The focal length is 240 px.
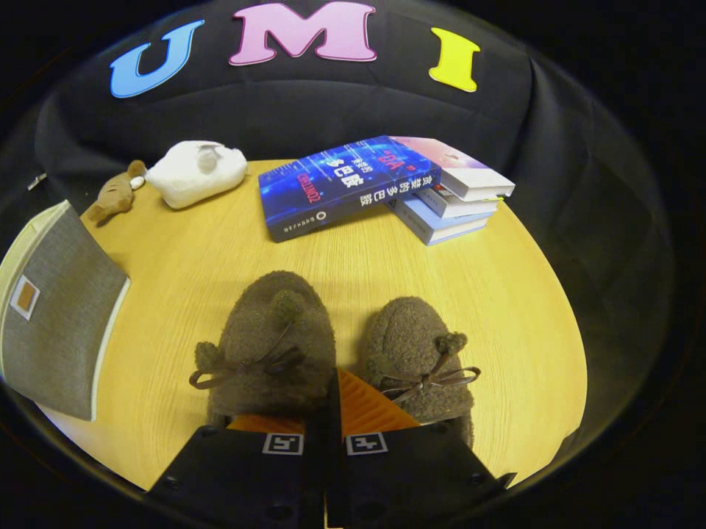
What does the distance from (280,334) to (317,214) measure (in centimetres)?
22.2

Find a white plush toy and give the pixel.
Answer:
(194, 173)

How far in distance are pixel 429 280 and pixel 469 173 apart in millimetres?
230

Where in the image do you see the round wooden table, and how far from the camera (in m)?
[510, 308], 0.281 m

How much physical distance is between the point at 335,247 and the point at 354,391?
9.44 inches

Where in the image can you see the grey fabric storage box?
(54,323)

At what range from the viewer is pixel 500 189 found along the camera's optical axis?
34.9 centimetres

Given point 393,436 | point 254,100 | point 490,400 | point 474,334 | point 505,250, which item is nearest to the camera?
point 393,436

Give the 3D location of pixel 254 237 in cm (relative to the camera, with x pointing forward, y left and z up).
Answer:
(32.8, 14.1, 4.6)

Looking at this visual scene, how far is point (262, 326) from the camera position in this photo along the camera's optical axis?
128 mm

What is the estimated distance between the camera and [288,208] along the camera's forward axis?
12.17 inches

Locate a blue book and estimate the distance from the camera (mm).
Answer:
(345, 184), 322 mm

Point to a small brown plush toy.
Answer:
(115, 195)

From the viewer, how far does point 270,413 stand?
8.5cm

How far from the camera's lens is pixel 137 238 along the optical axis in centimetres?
30.4

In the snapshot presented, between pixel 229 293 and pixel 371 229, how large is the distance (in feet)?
0.743

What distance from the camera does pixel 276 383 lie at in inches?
3.95

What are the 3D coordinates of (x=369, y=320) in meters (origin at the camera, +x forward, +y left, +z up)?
(0.253, -0.019, -0.069)

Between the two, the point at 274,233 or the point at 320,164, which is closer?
the point at 274,233

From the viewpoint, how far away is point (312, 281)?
28.4cm

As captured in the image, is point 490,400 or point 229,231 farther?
point 229,231

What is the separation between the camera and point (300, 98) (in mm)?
450
